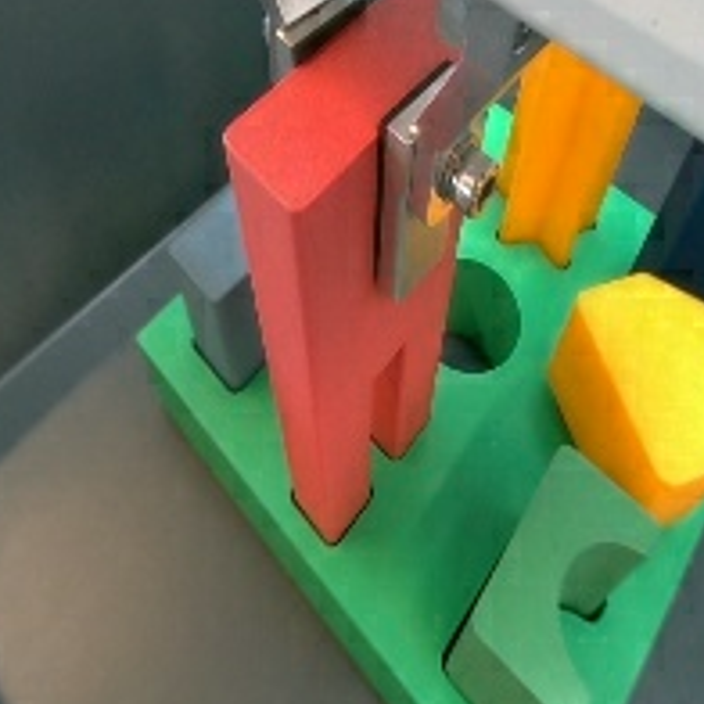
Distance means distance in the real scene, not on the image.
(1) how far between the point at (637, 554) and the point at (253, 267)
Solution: about 13.7 cm
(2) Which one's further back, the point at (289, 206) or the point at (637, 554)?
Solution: the point at (637, 554)
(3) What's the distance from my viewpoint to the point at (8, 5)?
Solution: about 25.6 cm
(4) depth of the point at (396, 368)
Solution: about 19.8 cm
